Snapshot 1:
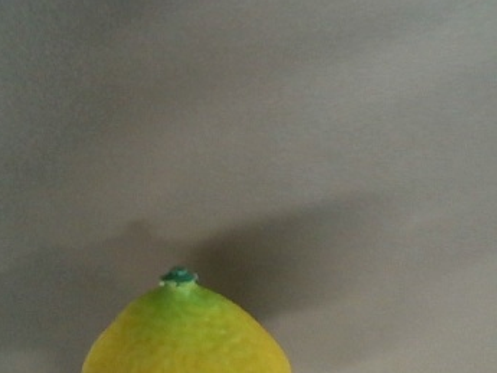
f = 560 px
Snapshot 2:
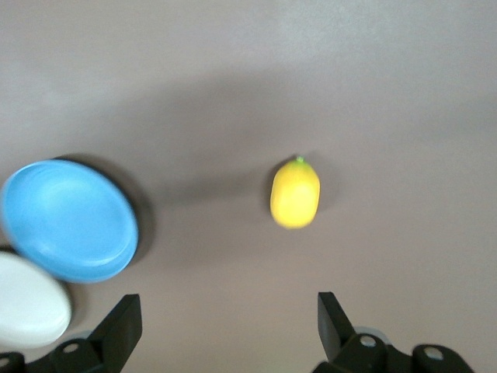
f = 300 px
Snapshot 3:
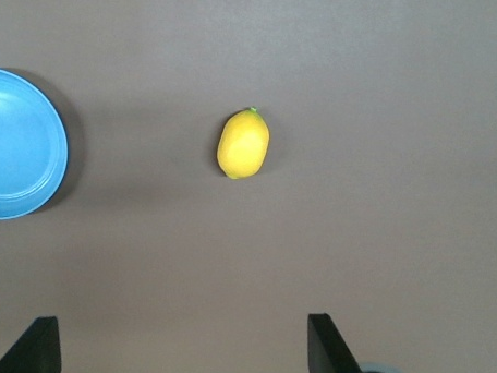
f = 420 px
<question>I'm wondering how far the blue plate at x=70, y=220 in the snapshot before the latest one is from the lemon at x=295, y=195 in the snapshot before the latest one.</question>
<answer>about 34.0 centimeters</answer>
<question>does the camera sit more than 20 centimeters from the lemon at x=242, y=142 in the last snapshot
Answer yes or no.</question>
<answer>yes</answer>
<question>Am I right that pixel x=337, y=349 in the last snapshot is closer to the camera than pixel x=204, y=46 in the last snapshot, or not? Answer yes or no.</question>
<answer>yes</answer>
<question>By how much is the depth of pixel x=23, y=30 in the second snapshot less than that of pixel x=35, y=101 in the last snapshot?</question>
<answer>15.2 centimeters</answer>
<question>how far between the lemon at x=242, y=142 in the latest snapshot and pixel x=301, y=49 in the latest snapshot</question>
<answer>about 15.0 centimeters</answer>
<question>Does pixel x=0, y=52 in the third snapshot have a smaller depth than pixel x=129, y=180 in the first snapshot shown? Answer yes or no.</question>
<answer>no</answer>
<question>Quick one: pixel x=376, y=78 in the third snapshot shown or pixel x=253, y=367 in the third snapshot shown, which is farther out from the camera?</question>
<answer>pixel x=253, y=367 in the third snapshot shown</answer>
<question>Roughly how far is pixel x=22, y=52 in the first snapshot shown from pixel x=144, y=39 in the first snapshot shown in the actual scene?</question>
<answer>about 3.2 centimeters</answer>
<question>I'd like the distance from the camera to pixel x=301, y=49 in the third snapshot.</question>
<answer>about 54.2 centimeters</answer>
